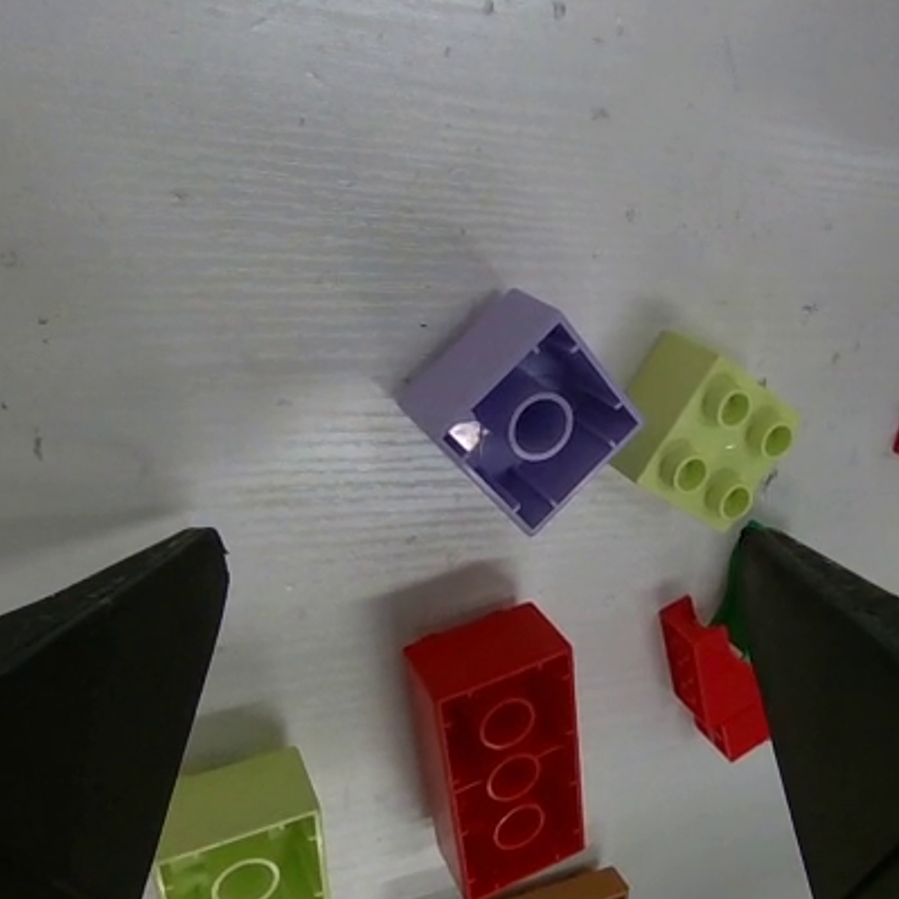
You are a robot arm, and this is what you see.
If the photo is rotated 90 degrees clockwise, which ends up farther right: the red lego @ (490, 681) or the yellow-green lego @ (715, 433)?
the yellow-green lego
If the image were wrongly displayed as its mirror image, which way would one look from the yellow-green lego @ (715, 433) to find the purple lego @ (519, 404), left or right?
right
Which word wrongly describes where the purple lego @ (519, 404) is relative to the yellow-green lego @ (715, 433), left or right?
right
With y growing downward, would a filter keeping objects whose y is greater than the y of the red lego @ (490, 681) keep the yellow-green lego @ (715, 433)?
no
